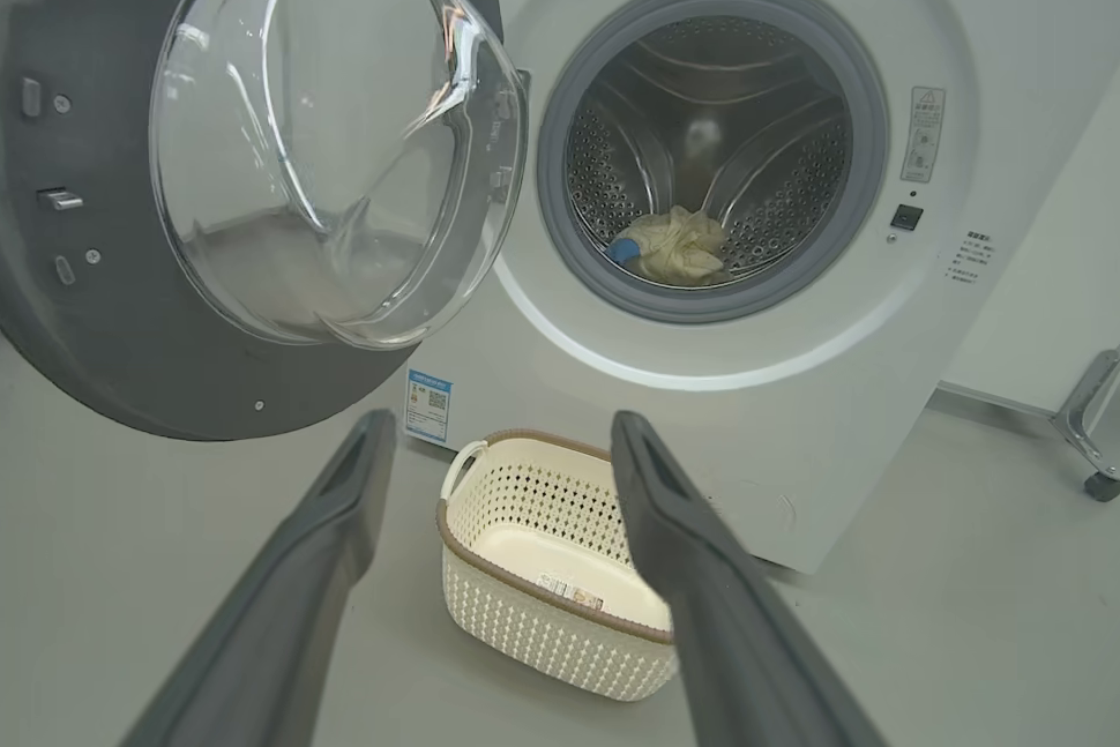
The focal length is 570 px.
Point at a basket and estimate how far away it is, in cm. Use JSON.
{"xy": [549, 595], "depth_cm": 48.3}
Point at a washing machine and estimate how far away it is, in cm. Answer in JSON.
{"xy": [297, 152], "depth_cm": 32.0}
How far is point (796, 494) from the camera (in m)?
0.67
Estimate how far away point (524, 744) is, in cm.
52.1
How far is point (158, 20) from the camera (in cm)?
27.2
